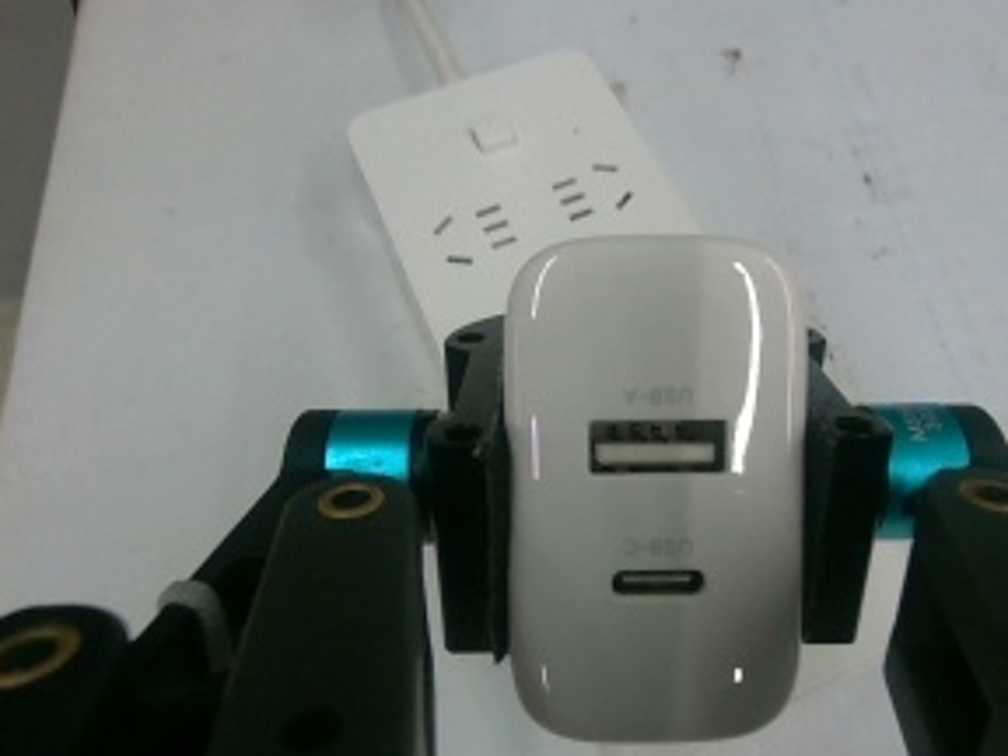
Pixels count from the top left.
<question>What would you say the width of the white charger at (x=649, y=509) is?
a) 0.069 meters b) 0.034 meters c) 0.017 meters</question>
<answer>b)</answer>
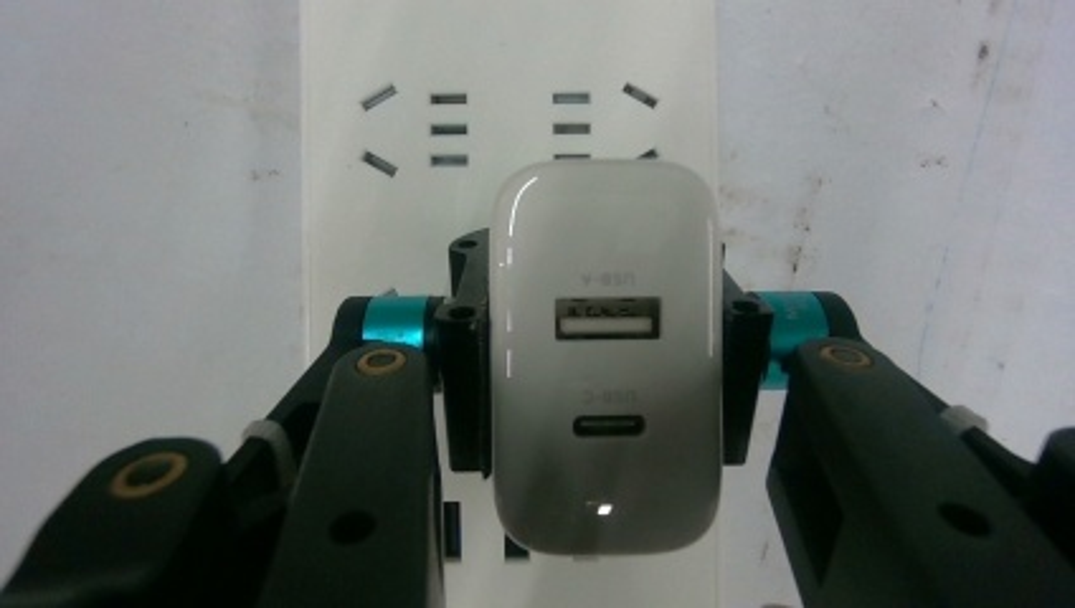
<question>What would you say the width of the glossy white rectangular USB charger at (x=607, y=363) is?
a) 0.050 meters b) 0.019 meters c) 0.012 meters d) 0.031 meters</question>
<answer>d)</answer>
